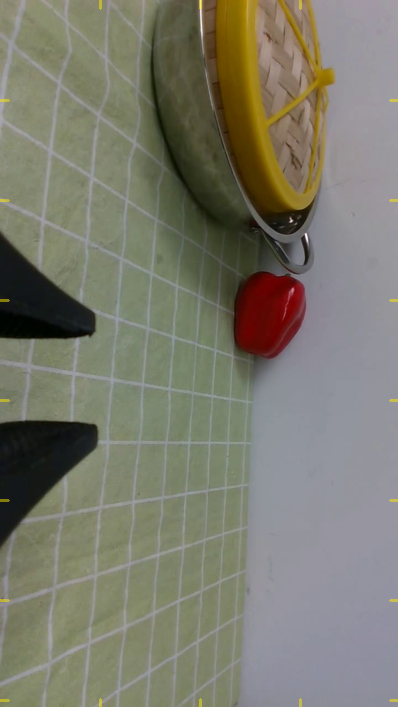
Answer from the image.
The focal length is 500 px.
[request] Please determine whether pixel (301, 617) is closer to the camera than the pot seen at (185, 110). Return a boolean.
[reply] false
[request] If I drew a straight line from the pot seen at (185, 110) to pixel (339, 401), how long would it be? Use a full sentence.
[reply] The distance separating the pot seen at (185, 110) and pixel (339, 401) is roughly 29.0 cm.
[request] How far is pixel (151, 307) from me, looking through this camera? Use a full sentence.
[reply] The camera is separated from pixel (151, 307) by 37.6 cm.
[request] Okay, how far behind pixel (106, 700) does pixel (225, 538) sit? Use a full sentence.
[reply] From the viewpoint, pixel (225, 538) is farther than pixel (106, 700) by approximately 14.6 cm.
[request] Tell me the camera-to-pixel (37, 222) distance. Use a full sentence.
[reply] Pixel (37, 222) has a depth from the camera of 28.0 cm.
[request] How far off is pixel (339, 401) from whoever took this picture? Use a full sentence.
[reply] Pixel (339, 401) appears at a camera distance of 47.9 cm.
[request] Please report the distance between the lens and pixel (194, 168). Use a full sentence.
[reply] The estimated depth of pixel (194, 168) from the camera is 38.0 cm.
